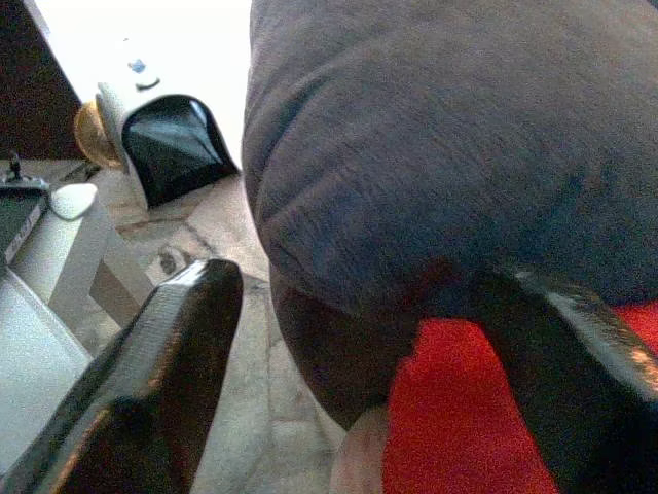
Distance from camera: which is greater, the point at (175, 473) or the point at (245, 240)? the point at (245, 240)
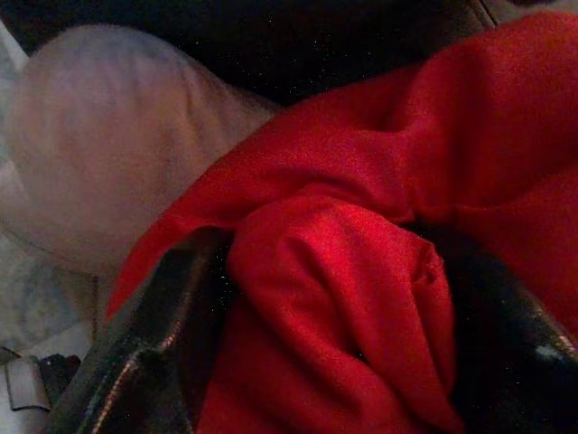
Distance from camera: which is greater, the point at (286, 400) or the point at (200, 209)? the point at (200, 209)
